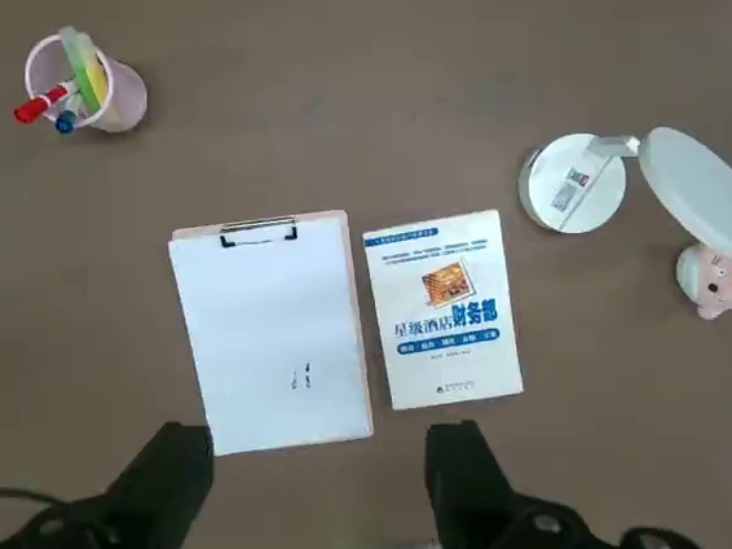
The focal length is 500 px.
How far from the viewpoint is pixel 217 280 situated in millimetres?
633

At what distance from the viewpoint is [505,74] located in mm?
604

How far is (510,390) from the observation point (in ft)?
2.190

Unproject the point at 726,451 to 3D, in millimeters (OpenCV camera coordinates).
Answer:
(503, 247, 704)

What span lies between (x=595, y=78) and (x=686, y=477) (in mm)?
560

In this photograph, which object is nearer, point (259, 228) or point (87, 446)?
point (259, 228)

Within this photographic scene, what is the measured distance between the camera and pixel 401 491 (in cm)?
70.1

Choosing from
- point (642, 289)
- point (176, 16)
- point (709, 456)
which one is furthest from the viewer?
point (709, 456)

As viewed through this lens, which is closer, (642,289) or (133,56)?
(133,56)

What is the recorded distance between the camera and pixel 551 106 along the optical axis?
61.2 cm

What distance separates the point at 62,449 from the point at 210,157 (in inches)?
17.85

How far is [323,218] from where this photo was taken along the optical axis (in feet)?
2.039

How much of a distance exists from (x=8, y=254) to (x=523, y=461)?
0.739 m

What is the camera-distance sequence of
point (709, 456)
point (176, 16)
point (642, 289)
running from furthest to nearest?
1. point (709, 456)
2. point (642, 289)
3. point (176, 16)

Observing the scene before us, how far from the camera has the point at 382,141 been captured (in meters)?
0.614

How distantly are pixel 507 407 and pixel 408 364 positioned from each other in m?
0.153

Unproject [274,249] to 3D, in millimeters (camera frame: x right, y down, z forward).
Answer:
(-114, -32, 626)

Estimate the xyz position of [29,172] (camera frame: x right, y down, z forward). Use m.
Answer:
(-0.420, -0.127, 0.609)

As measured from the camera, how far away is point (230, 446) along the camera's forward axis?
68.0cm

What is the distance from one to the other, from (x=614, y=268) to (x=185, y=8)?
24.41 inches

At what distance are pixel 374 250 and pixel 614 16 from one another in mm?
399

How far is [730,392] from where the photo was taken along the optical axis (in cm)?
68.8

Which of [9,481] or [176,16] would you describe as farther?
[9,481]
